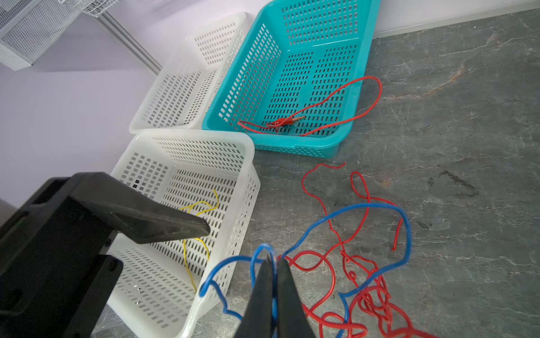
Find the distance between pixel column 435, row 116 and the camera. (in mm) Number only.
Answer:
287
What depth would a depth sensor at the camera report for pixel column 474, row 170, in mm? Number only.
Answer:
241
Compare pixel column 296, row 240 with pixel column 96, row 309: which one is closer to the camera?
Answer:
pixel column 96, row 309
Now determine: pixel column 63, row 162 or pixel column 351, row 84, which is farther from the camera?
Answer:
pixel column 63, row 162
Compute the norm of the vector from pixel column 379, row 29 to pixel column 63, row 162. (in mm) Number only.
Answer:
921
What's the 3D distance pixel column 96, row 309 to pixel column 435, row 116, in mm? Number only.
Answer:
429
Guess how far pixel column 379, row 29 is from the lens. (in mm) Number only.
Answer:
419
